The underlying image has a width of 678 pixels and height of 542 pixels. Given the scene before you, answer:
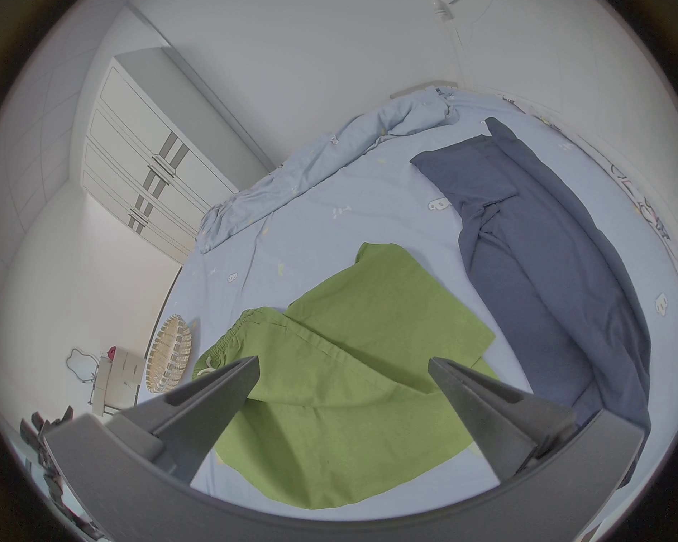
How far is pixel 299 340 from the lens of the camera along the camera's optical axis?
0.837 feet

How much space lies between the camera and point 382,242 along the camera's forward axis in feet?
1.059

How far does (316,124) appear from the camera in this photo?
1213 millimetres

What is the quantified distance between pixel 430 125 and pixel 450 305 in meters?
0.584

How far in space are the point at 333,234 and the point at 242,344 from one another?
11.76 inches

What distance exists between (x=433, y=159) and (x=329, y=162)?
363mm

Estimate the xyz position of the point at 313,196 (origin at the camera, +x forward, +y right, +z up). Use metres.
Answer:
(0.565, -0.083, 0.238)

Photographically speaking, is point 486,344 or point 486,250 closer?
point 486,344

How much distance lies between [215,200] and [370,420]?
5.324 ft

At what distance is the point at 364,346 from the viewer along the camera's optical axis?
9.00 inches

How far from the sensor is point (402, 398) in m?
0.176

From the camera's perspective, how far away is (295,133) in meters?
1.272

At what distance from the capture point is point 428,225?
293mm

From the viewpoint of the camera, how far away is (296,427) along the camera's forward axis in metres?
0.210

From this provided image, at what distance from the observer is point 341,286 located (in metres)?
0.273

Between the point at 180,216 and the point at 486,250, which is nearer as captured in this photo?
the point at 486,250

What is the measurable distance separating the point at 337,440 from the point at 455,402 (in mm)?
198

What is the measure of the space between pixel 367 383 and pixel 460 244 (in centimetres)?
22.6

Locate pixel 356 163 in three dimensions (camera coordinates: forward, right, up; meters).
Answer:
(0.555, 0.058, 0.351)

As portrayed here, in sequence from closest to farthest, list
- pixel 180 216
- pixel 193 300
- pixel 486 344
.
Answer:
pixel 486 344 < pixel 193 300 < pixel 180 216

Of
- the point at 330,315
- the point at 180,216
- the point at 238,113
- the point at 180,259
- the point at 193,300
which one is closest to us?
the point at 330,315

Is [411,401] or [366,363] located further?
[366,363]

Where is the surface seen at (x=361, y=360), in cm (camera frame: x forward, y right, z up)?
(21.9, 2.9, -11.2)
